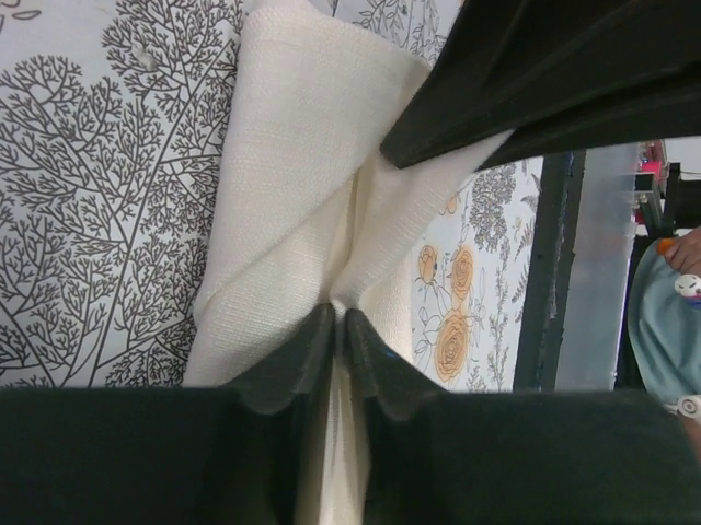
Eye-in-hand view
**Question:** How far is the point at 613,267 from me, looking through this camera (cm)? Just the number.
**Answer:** 63.6

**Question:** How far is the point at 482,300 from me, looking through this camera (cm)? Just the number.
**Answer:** 26.8

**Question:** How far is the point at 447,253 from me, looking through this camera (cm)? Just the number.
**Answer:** 22.8

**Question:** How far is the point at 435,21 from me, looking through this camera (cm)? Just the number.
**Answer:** 20.0

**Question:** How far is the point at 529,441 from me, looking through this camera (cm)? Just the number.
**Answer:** 3.1

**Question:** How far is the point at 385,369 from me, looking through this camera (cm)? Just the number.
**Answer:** 9.1

